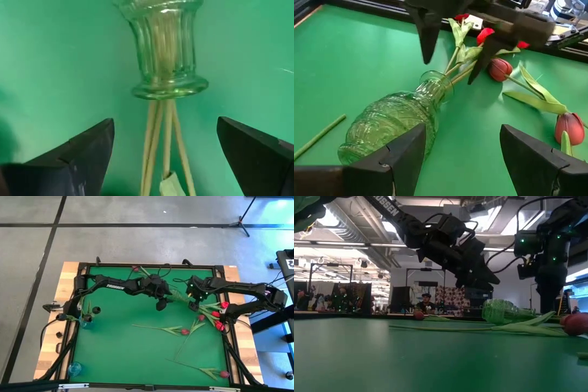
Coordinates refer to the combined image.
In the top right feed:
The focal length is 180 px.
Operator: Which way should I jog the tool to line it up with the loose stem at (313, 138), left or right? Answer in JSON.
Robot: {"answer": "left"}
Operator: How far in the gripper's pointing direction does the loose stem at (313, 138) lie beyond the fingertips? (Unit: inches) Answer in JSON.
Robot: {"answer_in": 2.4}
